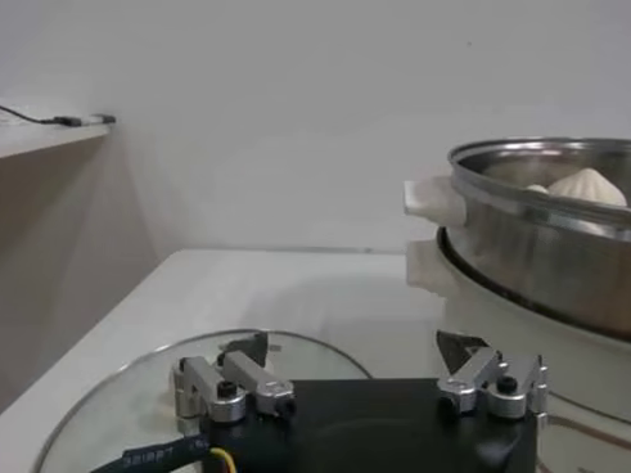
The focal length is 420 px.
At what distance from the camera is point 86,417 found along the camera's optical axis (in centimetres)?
37.8

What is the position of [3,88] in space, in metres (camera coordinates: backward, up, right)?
(-0.685, 0.235, -0.495)

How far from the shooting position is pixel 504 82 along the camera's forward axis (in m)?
0.598

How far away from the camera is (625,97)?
1.919ft

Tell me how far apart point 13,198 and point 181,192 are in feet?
1.000

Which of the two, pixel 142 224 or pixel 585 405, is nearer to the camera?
pixel 585 405

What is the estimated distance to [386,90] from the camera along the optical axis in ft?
2.037

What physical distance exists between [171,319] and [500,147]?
427 mm

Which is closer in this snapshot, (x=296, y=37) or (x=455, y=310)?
(x=455, y=310)

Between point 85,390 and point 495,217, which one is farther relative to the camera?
point 85,390

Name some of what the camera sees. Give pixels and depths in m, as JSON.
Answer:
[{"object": "bun", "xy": [586, 189], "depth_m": 0.372}]

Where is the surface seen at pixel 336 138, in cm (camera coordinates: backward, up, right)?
(-65.4, 15.2, 3.3)

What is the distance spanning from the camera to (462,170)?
29.6 centimetres

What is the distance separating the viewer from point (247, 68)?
0.632m

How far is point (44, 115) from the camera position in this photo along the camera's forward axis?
69.3 centimetres

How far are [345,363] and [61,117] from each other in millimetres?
540

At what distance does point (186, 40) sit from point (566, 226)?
23.24 inches

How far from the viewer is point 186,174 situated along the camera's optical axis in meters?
0.701
